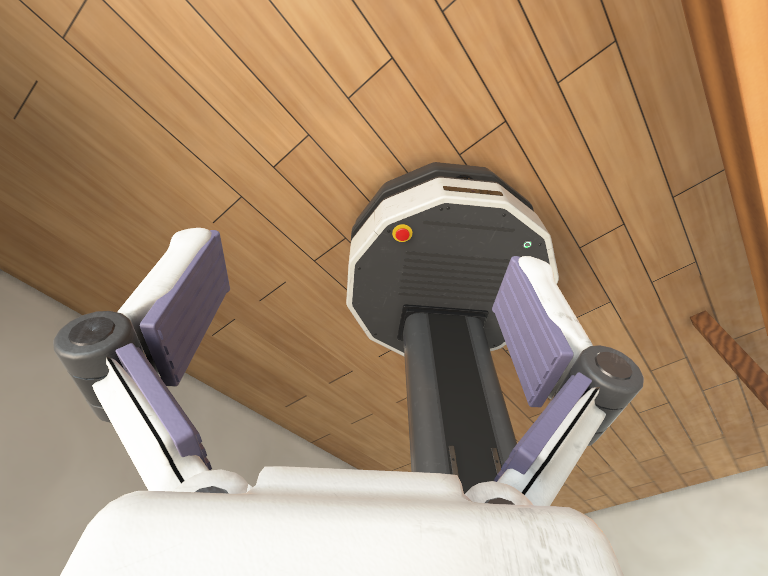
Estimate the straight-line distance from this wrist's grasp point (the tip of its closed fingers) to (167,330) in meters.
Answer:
0.065

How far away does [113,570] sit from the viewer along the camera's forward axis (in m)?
0.044

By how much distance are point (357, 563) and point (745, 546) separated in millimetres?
3071

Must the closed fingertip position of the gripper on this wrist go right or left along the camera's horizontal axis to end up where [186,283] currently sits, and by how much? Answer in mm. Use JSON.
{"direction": "left", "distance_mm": 48}

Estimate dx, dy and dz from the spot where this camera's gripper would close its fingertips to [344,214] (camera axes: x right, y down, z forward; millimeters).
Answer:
(-113, -216, 1033)

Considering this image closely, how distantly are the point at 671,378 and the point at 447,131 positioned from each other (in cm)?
149.9

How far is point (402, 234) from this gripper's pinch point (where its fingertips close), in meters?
0.781

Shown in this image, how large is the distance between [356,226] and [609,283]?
913 mm

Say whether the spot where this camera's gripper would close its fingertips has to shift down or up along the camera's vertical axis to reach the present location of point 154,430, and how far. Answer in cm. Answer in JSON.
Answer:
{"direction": "down", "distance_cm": 3.2}

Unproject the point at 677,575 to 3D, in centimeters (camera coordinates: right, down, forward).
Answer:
(162.3, 159.0, 213.8)

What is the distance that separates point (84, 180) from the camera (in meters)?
1.098

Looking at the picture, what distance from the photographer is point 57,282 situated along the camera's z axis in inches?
52.38

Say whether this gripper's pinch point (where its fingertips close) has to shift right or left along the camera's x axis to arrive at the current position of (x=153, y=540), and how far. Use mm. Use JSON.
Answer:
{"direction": "left", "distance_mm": 22}

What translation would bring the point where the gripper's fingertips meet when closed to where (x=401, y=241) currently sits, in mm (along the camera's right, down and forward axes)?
(48, -106, 793)

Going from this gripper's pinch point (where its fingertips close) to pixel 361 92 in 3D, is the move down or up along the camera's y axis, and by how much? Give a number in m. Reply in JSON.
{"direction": "up", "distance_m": 0.477}

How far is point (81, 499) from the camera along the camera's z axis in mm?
1164

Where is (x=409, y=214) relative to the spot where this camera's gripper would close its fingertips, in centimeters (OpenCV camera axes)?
(6.4, -16.2, 75.0)

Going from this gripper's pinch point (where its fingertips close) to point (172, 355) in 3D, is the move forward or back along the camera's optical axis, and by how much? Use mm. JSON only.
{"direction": "back", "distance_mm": 35}

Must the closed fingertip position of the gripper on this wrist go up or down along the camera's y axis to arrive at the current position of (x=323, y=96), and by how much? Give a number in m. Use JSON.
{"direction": "up", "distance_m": 0.470}

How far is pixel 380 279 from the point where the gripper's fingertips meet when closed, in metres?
0.868
